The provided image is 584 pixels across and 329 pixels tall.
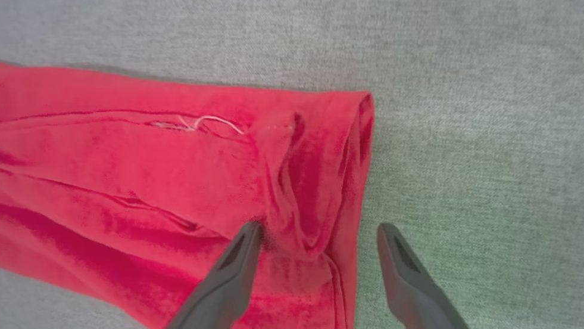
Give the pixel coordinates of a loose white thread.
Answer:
(225, 121)

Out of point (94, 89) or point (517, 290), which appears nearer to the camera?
point (517, 290)

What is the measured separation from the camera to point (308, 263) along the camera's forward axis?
0.363 ft

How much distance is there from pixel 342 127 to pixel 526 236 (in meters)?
0.084

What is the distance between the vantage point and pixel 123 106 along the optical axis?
0.454ft

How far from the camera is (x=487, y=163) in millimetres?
109

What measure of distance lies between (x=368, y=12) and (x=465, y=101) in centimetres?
5.5

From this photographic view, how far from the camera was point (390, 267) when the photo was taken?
85 millimetres

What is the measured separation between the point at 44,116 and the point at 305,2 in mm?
137

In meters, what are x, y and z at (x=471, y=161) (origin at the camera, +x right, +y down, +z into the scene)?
(0.071, -0.001, 0.111)

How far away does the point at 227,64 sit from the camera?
5.60 inches

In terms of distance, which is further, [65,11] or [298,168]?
[65,11]

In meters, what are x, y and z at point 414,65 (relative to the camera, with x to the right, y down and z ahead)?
(0.050, -0.041, 0.119)

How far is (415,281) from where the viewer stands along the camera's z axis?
75 millimetres

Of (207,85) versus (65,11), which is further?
(65,11)

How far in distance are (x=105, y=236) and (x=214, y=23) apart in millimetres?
113

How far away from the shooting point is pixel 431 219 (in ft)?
0.374

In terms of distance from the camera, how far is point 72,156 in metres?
0.145
